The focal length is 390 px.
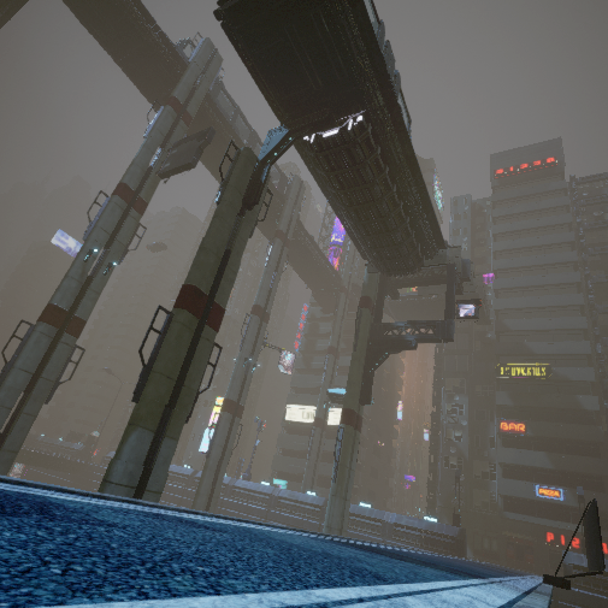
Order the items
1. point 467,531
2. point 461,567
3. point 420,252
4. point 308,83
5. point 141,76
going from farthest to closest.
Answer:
point 467,531, point 141,76, point 420,252, point 308,83, point 461,567

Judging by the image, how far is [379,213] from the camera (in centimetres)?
2203

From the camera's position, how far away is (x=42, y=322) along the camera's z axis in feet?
64.9

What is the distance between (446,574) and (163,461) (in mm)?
10057

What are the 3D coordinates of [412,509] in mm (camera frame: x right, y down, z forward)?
(21550, 41143, 77169)

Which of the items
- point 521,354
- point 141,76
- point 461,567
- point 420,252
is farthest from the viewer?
point 521,354

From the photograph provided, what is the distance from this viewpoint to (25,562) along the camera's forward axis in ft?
4.62

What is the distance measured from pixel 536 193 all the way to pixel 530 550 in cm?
4350

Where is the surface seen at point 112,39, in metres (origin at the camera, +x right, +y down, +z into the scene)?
(-14.99, -20.69, 29.94)

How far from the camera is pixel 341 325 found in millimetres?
50596

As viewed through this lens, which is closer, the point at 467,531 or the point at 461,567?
the point at 461,567

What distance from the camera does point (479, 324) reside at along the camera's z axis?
48.9 meters

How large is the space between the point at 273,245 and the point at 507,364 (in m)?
29.4

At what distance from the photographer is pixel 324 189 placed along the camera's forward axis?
78.4ft

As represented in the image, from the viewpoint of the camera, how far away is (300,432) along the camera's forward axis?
55.8 meters

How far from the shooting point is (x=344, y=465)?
24623mm

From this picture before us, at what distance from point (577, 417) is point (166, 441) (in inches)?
1632

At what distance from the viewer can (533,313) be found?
151 ft

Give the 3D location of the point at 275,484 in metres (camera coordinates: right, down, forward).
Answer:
(-3.99, 24.53, 52.08)

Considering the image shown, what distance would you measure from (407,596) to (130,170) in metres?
27.5

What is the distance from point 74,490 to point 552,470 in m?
44.7

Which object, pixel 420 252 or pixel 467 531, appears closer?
pixel 420 252

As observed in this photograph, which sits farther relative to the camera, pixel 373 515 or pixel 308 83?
pixel 373 515
